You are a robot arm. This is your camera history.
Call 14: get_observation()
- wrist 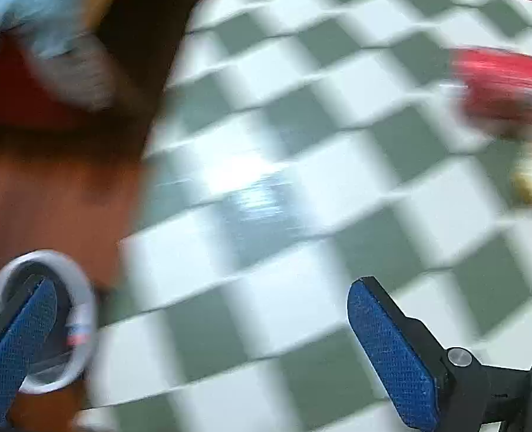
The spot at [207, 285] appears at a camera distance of 0.313 meters.
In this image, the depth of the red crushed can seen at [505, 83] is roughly 0.264 meters.
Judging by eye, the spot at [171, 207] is 0.346 meters from the camera.
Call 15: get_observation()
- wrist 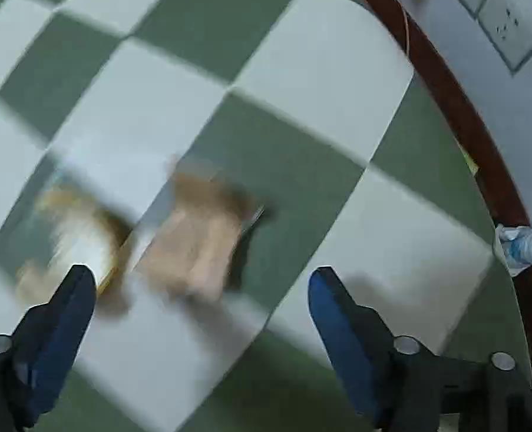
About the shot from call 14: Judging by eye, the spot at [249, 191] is 0.336 meters from the camera.
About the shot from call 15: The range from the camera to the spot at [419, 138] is 0.161 meters.
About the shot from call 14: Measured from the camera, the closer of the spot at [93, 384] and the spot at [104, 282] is the spot at [93, 384].
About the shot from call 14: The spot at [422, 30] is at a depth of 0.362 meters.
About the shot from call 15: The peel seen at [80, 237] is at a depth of 0.155 meters.
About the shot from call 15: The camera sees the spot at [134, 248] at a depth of 0.167 meters.
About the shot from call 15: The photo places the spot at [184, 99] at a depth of 0.175 meters.
